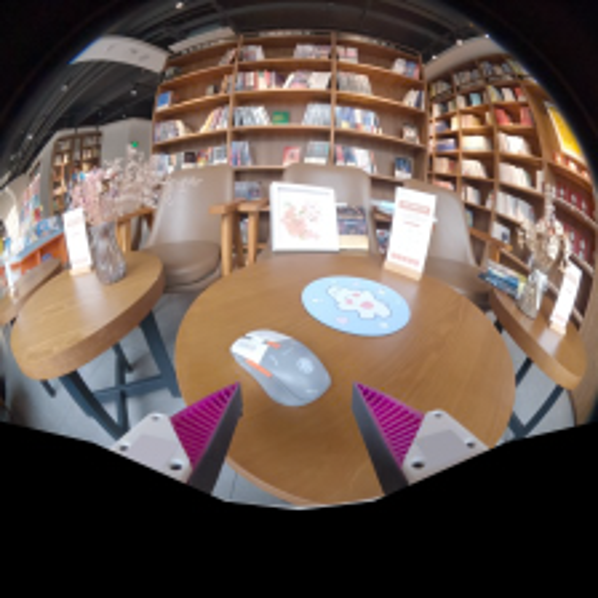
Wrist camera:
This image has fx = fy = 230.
[request] Would you mind estimating how wide the pale computer mouse is?
Options: 9cm | 6cm | 4cm
[reply] 6cm
[request] Estimate depth: the pale computer mouse.
Options: 37cm | 24cm
[reply] 24cm
